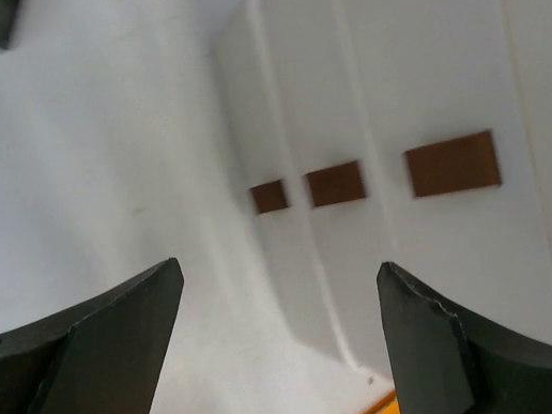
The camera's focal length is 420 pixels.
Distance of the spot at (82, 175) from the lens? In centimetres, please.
29.3 centimetres

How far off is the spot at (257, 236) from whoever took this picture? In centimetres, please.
33.9 centimetres

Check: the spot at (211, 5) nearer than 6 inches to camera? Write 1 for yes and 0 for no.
0

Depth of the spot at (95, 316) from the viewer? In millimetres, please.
93 millimetres

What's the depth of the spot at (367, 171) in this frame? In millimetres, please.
199 millimetres

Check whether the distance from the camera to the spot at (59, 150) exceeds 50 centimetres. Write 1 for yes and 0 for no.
0

